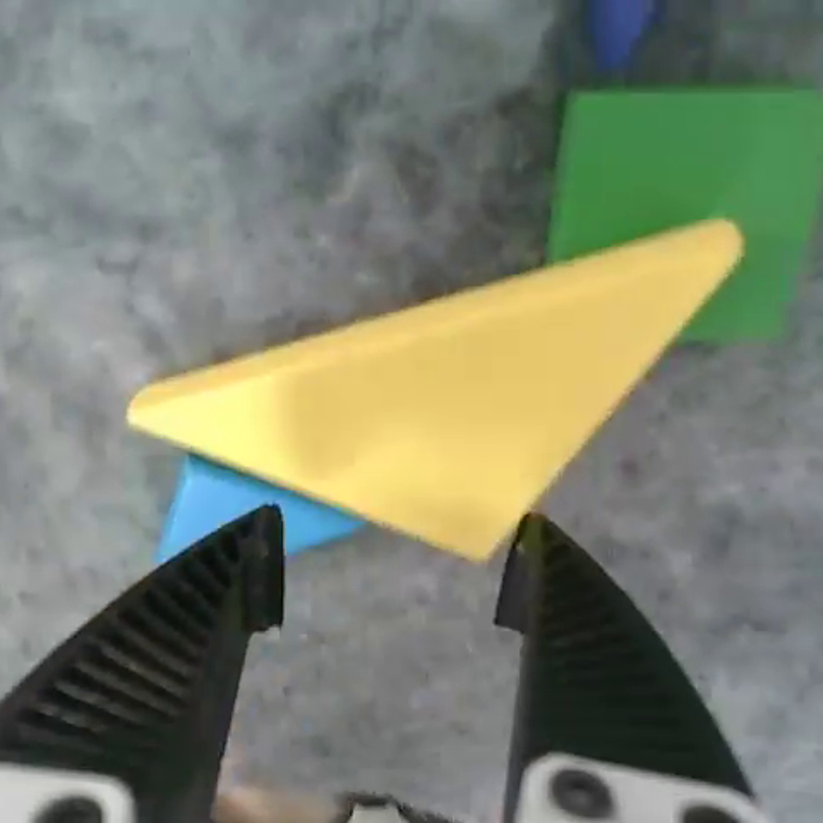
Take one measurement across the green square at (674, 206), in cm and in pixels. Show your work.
Actual size ≈ 3.6 cm
Edges: (554, 193), (815, 222)
Size in pixels = sqrt((815 - 554)^2 + (222 - 193)^2) = 263 px
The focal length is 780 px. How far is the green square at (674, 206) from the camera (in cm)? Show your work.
Depth = focal length * actual size / size in pixels = 780 * 3.6 / 263 = 10.7 cm
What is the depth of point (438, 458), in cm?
12.6
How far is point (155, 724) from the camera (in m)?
0.084
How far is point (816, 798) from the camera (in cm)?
18.1
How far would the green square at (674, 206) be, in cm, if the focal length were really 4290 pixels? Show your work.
Depth = focal length * actual size / size in pixels = 4290 * 3.6 / 263 = 58.7 cm
